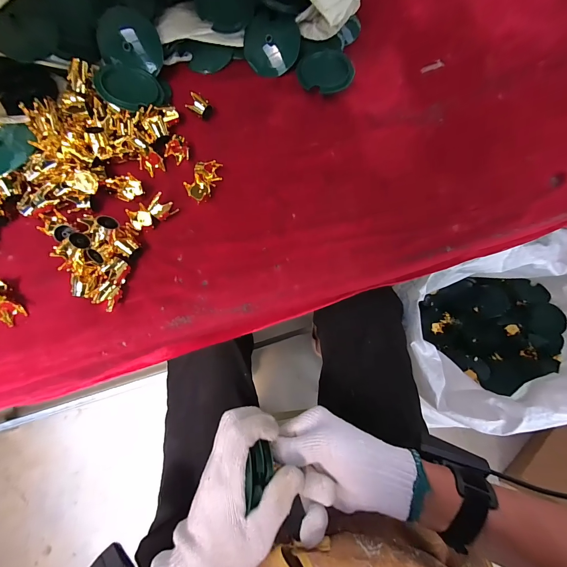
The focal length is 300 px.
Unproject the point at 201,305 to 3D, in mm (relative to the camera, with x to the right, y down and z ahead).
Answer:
(-90, 25, 327)

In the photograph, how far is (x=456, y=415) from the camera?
0.48 m

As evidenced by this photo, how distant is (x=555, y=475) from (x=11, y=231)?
1.62 meters

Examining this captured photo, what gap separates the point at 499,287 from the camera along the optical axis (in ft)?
2.20

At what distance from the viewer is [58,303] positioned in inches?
12.80

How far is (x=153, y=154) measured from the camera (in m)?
0.36

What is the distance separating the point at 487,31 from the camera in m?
0.43

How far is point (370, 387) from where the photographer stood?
397 mm

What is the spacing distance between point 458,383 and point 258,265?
1.586ft

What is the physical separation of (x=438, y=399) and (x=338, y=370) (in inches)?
7.16

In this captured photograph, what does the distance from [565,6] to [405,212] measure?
1.427 ft

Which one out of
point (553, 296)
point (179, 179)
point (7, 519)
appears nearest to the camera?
point (179, 179)

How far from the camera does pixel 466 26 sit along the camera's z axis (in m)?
0.44

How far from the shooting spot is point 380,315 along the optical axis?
418 mm

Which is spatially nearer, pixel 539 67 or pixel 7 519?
pixel 539 67

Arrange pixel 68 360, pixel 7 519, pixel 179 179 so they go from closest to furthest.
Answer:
pixel 68 360, pixel 179 179, pixel 7 519

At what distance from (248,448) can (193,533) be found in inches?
3.22

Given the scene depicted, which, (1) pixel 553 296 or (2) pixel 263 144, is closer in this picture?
(2) pixel 263 144

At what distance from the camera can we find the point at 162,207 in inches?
13.64

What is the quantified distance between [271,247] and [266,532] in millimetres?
268

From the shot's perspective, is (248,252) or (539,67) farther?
(539,67)

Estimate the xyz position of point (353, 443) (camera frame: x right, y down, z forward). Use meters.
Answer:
(0.067, 0.154, 0.286)

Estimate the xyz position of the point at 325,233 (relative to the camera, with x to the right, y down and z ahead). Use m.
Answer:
(0.049, -0.059, 0.346)
